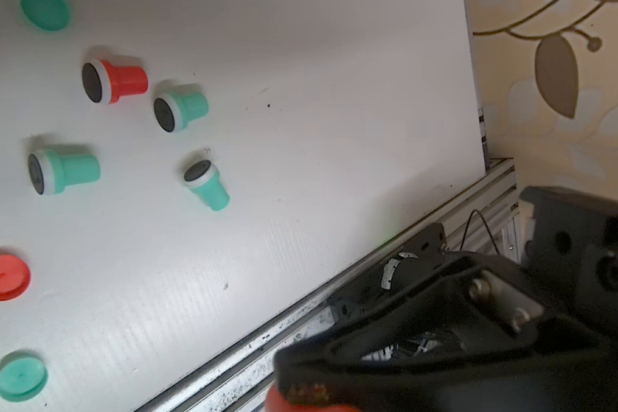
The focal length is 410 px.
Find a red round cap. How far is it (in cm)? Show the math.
Position in the image: (3, 272)
Opposite edges: (2, 254), (2, 300)
Apparent size = 300 - 254 = 46 px
True size ~ 2.7 cm
Distance = focal length * true size / apparent size = 410 * 2.7 / 46 = 24.1 cm
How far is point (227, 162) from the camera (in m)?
0.340
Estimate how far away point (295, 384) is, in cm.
10.6
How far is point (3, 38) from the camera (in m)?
0.242
